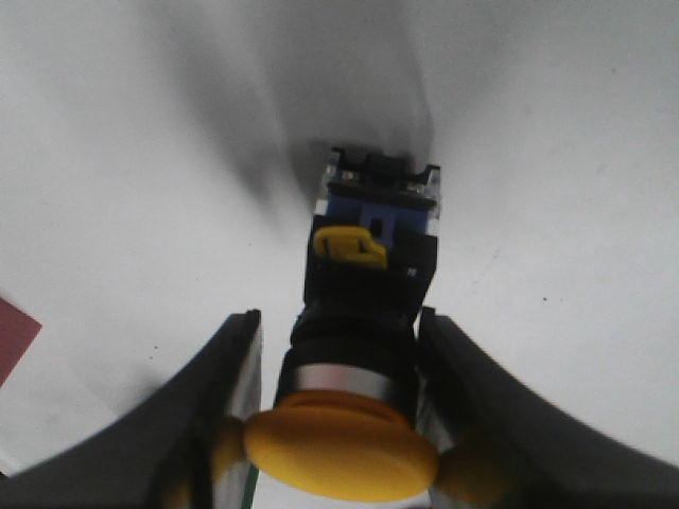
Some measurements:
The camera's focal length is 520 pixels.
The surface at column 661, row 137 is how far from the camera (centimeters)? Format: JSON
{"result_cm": 11.5}
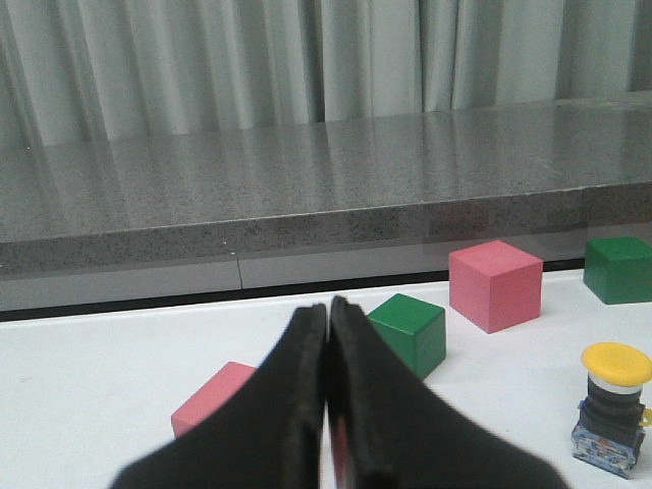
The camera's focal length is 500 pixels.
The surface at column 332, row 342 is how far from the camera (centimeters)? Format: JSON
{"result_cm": 10.3}
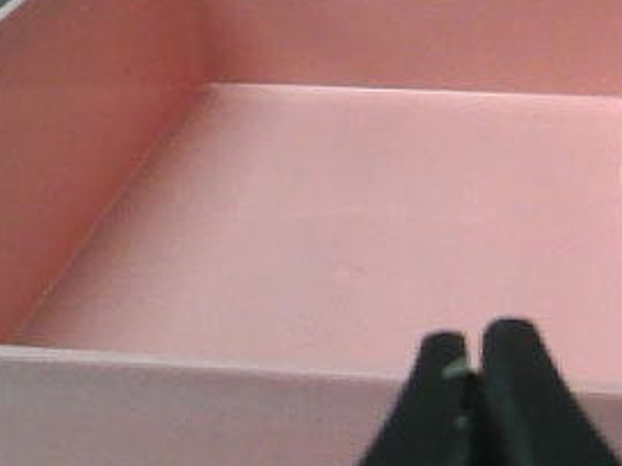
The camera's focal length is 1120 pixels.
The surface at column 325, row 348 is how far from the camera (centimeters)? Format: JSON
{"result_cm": 37.6}
